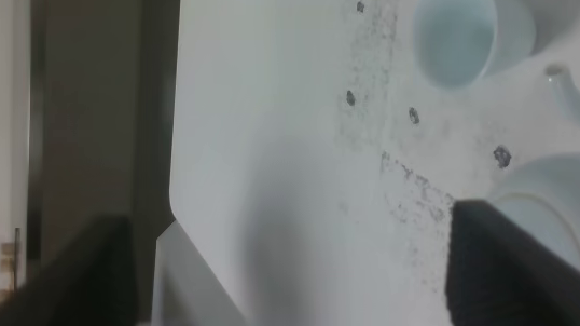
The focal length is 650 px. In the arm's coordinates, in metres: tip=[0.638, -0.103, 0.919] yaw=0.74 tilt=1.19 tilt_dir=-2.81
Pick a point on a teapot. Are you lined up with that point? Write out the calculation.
Teapot: at (555, 208)
Spot straight below the gripper: right of the image
Offset right in the image ≈ -0.040 m
Offset up in the image ≈ -0.013 m
Image right, in the arm's axes = (cos(yaw), sin(yaw)) = (cos(0.74), sin(0.74)) = (0.738, 0.674)
Image up, in the arm's axes = (-sin(yaw), cos(yaw)) = (-0.674, 0.738)
Move = offset right × image right + offset up × image up = -0.040 × (0.738, 0.674) + (-0.013) × (-0.674, 0.738) = (-0.021, -0.037) m
Goal = tip + move = (0.638, -0.103) + (-0.021, -0.037) = (0.617, -0.140) m
Distance to move = √((-0.021)² + (-0.037)²) = 0.043 m
Lined up (within 0.02 m)? 0.043 ≥ 0.02, so no
